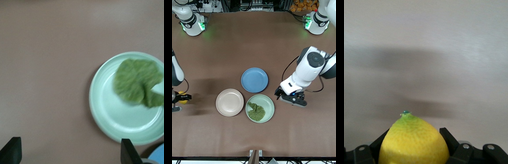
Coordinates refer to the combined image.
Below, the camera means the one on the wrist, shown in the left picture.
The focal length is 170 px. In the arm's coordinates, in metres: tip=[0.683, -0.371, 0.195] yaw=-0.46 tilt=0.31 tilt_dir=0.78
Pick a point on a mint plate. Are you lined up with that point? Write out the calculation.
Mint plate: at (99, 107)
Spot straight below the gripper: (68, 130)
Error right in the picture ≈ 0.066 m
Error up in the picture ≈ 0.049 m
Picture right, in the arm's axes = (cos(yaw), sin(yaw)) = (cos(-0.46), sin(-0.46)) = (0.896, -0.444)
Picture up, in the arm's axes = (-sin(yaw), cos(yaw)) = (0.444, 0.896)
Move = error right * picture right + error up * picture up = 0.066 * (0.896, -0.444) + 0.049 * (0.444, 0.896) = (0.081, 0.015) m
Target = tip + move = (0.683, -0.371) + (0.081, 0.015) = (0.764, -0.356) m
Distance to move = sqrt(0.081^2 + 0.015^2) = 0.082 m
Lined up (within 0.02 m)? 0.082 >= 0.02, so no
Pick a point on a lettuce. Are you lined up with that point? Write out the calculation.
Lettuce: at (136, 82)
Spot straight below the gripper: (68, 130)
Error right in the picture ≈ 0.154 m
Error up in the picture ≈ 0.104 m
Picture right, in the arm's axes = (cos(yaw), sin(yaw)) = (cos(-0.46), sin(-0.46)) = (0.896, -0.444)
Picture up, in the arm's axes = (-sin(yaw), cos(yaw)) = (0.444, 0.896)
Move = error right * picture right + error up * picture up = 0.154 * (0.896, -0.444) + 0.104 * (0.444, 0.896) = (0.184, 0.025) m
Target = tip + move = (0.683, -0.371) + (0.184, 0.025) = (0.867, -0.346) m
Distance to move = sqrt(0.184^2 + 0.025^2) = 0.186 m
Lined up (within 0.02 m)? 0.186 >= 0.02, so no
